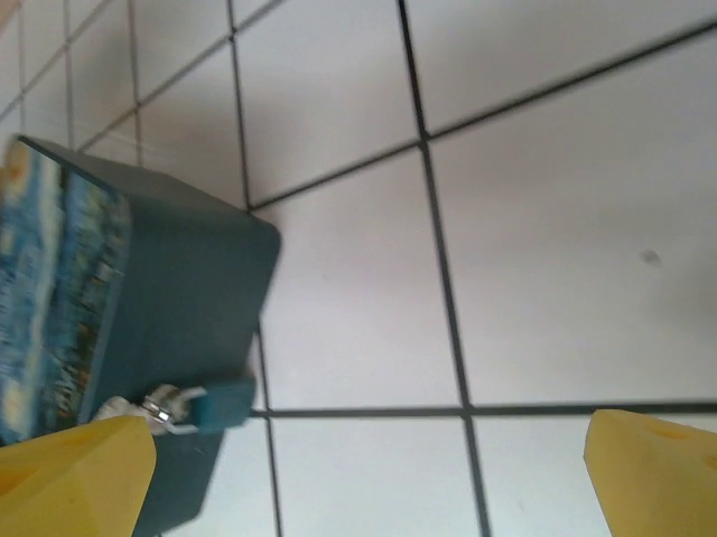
Say how far the spot at pixel [295, 290] is from the silvery fitting at [168, 405].
(a) 1.4 in (b) 2.8 in
b
distance from camera to the silvery fitting at [168, 405]?
(a) 7.1 in (b) 12.1 in
a
ok so the spot at pixel [260, 515] and the spot at pixel [486, 493], which one is further away from the camera in this shot
(a) the spot at pixel [486, 493] (b) the spot at pixel [260, 515]
b
What distance is there between the spot at pixel [486, 493] and the spot at pixel [603, 138]?
(a) 4.7 in (b) 8.4 in
a
What's the camera's distance to the spot at pixel [295, 290]?
(a) 3.8 in (b) 16.8 in (c) 8.0 in
c
